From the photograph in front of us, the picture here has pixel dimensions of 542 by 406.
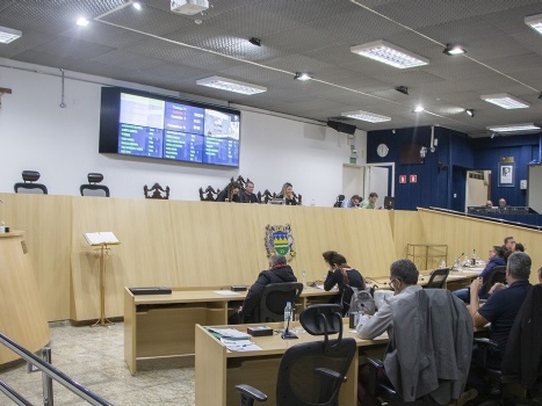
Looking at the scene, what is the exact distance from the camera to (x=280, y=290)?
557cm

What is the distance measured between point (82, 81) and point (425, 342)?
29.2ft

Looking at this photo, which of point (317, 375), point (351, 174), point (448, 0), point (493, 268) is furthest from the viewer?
point (351, 174)

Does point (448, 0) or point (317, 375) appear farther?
point (448, 0)

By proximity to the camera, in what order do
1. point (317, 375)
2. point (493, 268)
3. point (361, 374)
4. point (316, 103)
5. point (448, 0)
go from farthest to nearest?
1. point (316, 103)
2. point (493, 268)
3. point (448, 0)
4. point (361, 374)
5. point (317, 375)

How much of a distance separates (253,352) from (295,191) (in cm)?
1062

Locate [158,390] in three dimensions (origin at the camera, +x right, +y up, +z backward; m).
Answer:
(-1.03, -1.72, -5.12)

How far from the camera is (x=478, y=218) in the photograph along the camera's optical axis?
11528 millimetres

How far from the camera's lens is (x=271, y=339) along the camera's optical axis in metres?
4.11

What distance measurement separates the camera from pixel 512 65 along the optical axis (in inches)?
338

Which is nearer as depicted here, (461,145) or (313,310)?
(313,310)

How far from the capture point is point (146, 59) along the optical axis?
933cm

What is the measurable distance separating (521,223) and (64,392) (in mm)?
9681

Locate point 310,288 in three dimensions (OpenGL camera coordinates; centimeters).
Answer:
(50, -108, -699)

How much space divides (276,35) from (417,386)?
218 inches

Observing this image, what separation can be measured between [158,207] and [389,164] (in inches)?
373

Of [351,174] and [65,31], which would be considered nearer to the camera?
[65,31]

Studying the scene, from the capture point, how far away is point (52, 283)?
301 inches

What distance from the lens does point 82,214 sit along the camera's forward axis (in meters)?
7.84

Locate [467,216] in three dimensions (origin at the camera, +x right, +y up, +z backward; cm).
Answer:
(425, -29, -1175)

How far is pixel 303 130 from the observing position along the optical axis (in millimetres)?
14436

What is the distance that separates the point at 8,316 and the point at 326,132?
1073cm

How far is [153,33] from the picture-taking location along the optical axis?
784 cm
